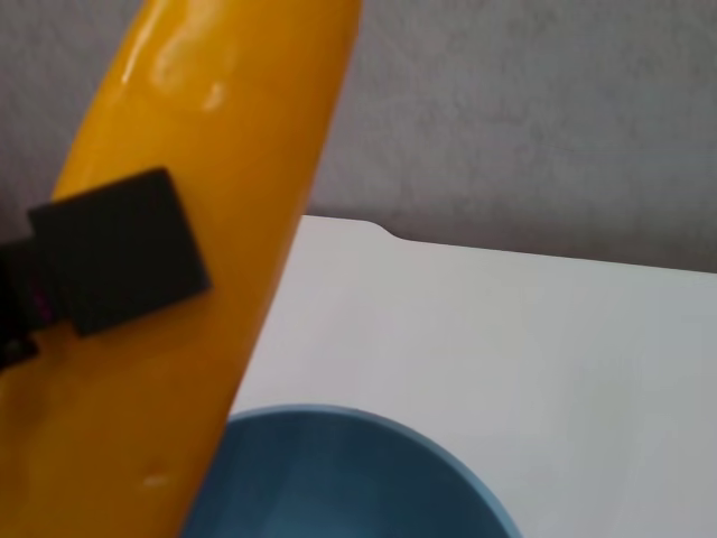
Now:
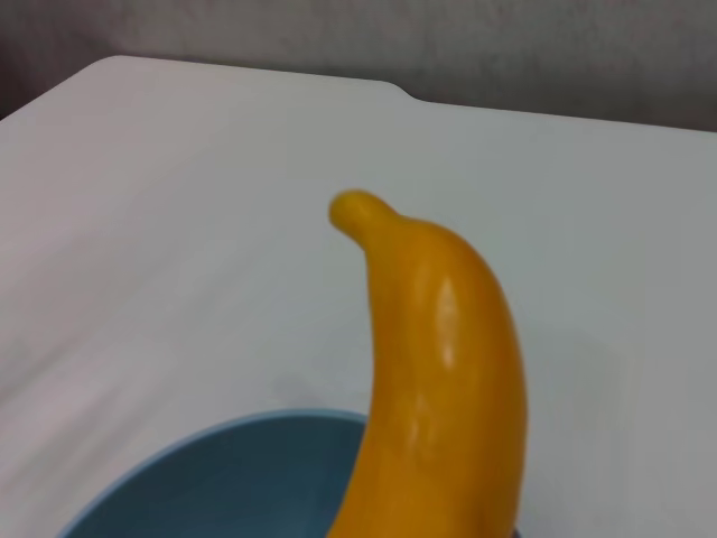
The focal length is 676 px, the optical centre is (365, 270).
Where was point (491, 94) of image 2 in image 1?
[463, 231]
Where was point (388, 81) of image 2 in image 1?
[369, 220]
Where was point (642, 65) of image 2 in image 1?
[596, 208]
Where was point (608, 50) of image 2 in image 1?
[566, 196]
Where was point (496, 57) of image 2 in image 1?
[467, 201]
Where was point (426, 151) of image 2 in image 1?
[411, 286]
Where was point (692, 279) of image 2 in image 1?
[663, 402]
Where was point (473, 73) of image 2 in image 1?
[446, 213]
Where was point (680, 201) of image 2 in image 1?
[643, 329]
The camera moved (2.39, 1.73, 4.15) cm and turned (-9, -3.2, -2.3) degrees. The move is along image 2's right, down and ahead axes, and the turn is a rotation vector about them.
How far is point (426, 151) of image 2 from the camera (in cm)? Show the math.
Match in image 1: (411, 286)
Lens distortion: small
Corrected for the turn = (411, 286) rotated by (9, 3.2, 2.3) degrees = (451, 182)
Parallax in y = 182 - 151 = 31 px
Pixels from centre = 182 - 270 = -88 px
Depth = (focal length * move down - pixels from centre * move ahead) / parallax = (676 * 1.73 - (-88) * 4.15) / 31 = (1169.48 - (-365.2)) / 31 = 1534.68 / 31 = 49.5 cm
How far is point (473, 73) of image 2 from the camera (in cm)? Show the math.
Match in image 1: (446, 213)
Lens distortion: small
Corrected for the turn = (446, 213) rotated by (9, 3.2, 2.3) degrees = (492, 107)
Parallax in y = 107 - 73 = 34 px
Pixels from centre = 107 - 270 = -163 px
Depth = (focal length * move down - pixels from centre * move ahead) / parallax = (676 * 1.73 - (-163) * 4.15) / 34 = (1169.48 - (-676.45)) / 34 = 1845.93 / 34 = 54.3 cm
